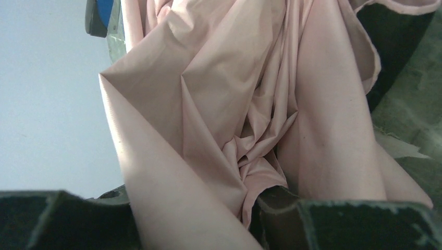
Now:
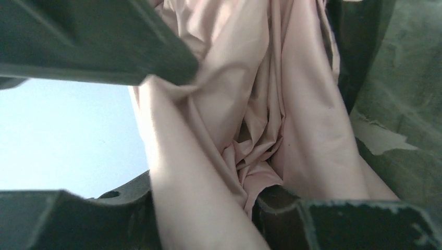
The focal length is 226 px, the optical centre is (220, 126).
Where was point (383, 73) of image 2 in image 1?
[405, 94]
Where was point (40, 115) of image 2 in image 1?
out of view
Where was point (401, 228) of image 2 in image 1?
on the gripper
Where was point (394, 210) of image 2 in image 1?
on the gripper
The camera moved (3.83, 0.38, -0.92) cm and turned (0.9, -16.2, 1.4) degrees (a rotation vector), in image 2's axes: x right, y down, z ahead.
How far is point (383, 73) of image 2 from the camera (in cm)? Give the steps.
Same point in image 1: (405, 94)
Lens distortion: small
Without the rotation = (405, 94) rotated by (-0.9, 16.2, -1.4) degrees = (547, 80)
Shift in x = 547 - 383 = 164 px
Pixels from centre = 547 - 220 = 327 px
Depth = (focal length × move right - pixels from centre × move ahead) / shift = (226 × 3.83 - 327 × (-0.92)) / 164 = (865.58 - (-300.84)) / 164 = 1166.42 / 164 = 7.1 cm
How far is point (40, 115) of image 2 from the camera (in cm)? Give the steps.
Same point in image 1: out of view, so can't triangulate
Depth by eye ≈ 54.2 cm
